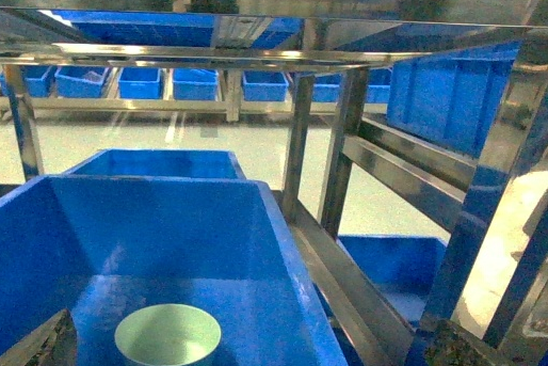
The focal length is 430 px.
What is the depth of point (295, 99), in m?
1.016
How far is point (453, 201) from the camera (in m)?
0.549
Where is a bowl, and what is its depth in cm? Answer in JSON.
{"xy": [168, 345], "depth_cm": 53.5}
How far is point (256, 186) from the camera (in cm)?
67.2
